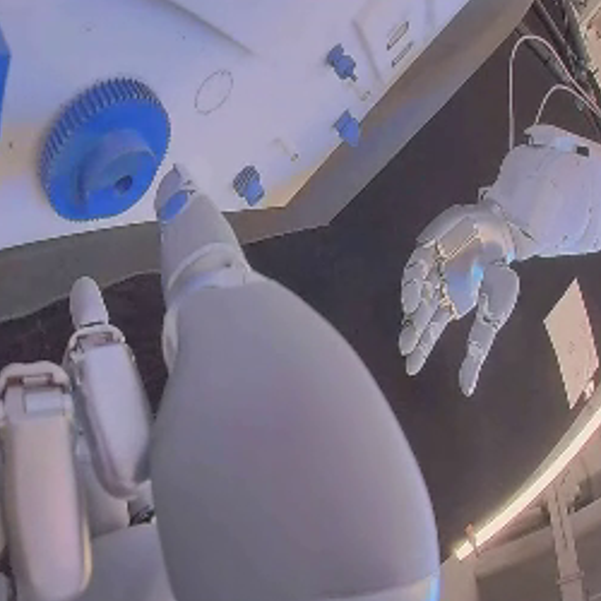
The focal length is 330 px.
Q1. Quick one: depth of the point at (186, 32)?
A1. 11.2 cm

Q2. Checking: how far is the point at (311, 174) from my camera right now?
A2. 40.7 cm

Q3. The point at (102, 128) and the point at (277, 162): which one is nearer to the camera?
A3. the point at (102, 128)

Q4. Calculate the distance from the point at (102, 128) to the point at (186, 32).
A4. 4.8 cm

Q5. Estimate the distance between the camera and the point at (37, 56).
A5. 6.8 cm

